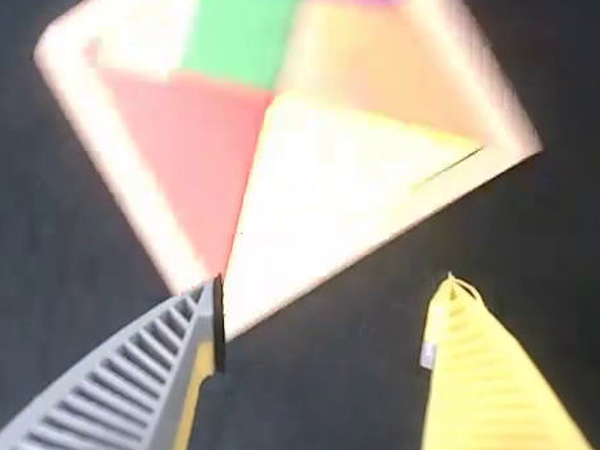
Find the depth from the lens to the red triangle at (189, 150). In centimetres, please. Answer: 20.1 cm.
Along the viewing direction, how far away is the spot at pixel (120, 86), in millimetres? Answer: 200 mm.
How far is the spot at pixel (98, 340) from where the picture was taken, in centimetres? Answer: 21.3 cm.
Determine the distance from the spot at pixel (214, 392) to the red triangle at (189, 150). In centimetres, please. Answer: 8.7 cm.
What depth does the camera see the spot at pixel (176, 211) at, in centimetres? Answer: 20.2 cm.
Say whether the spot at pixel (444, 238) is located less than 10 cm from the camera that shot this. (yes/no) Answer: No.
